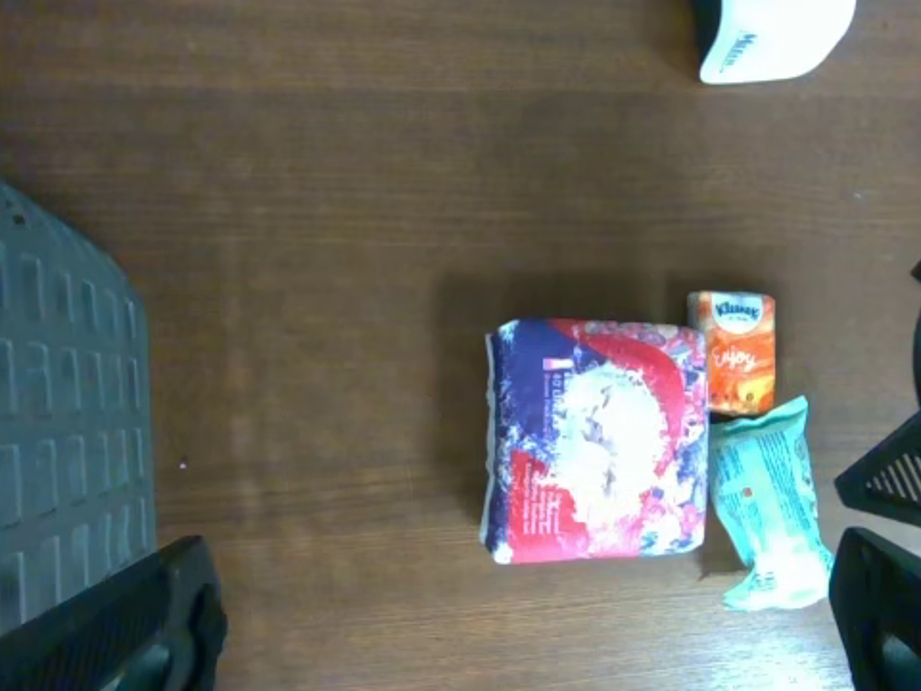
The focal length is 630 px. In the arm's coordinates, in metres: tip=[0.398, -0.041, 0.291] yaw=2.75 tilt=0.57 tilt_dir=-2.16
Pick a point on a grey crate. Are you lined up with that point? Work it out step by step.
Grey crate: at (35, 519)
Where the gripper would land: (466, 450)
Gap right in the picture ≈ -0.163 m
Gap up in the picture ≈ -0.019 m
Picture right, in the arm's axes = (cos(yaw), sin(yaw)) = (cos(2.75), sin(2.75)) = (-0.924, 0.382)
Picture up, in the arm's axes = (-sin(yaw), cos(yaw)) = (-0.382, -0.924)
Move = gap right × picture right + gap up × picture up = -0.163 × (-0.924, 0.382) + (-0.019) × (-0.382, -0.924) = (0.158, -0.045) m
New position = tip + move = (0.398, -0.041) + (0.158, -0.045) = (0.556, -0.086) m
Distance to move = √(0.158² + (-0.045)²) = 0.164 m
Lined up (within 0.02 m)? 0.164 ≥ 0.02, so no
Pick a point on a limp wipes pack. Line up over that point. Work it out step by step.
Limp wipes pack: at (764, 496)
Where the gripper would land: (466, 450)
Gap right in the picture ≈ 0.177 m
Gap up in the picture ≈ -0.024 m
Picture right, in the arm's axes = (cos(yaw), sin(yaw)) = (cos(2.75), sin(2.75)) = (-0.924, 0.382)
Picture up, in the arm's axes = (-sin(yaw), cos(yaw)) = (-0.382, -0.924)
Move = gap right × picture right + gap up × picture up = 0.177 × (-0.924, 0.382) + (-0.024) × (-0.382, -0.924) = (-0.154, 0.090) m
New position = tip + move = (0.398, -0.041) + (-0.154, 0.090) = (0.244, 0.049) m
Distance to move = √((-0.154)² + 0.090²) = 0.178 m
Already lined up (within 0.02 m)? 0.178 ≥ 0.02, so no
